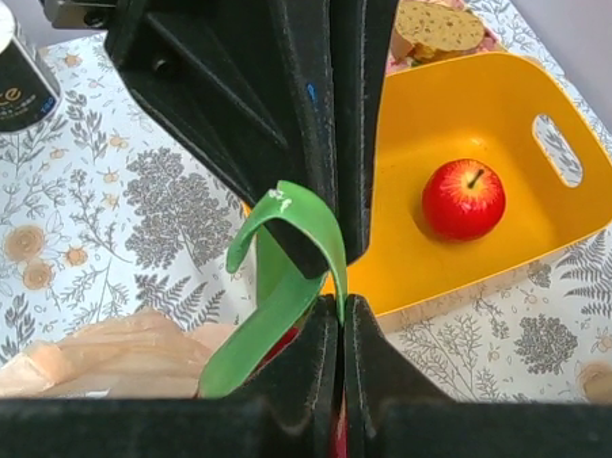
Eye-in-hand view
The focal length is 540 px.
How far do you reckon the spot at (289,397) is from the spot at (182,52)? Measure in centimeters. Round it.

10 centimeters

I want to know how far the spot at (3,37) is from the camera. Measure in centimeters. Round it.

54 centimeters

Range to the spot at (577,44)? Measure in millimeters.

625 millimeters

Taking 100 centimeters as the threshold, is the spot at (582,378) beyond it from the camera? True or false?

False

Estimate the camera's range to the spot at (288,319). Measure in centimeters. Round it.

15 centimeters

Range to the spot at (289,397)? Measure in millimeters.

79 millimeters

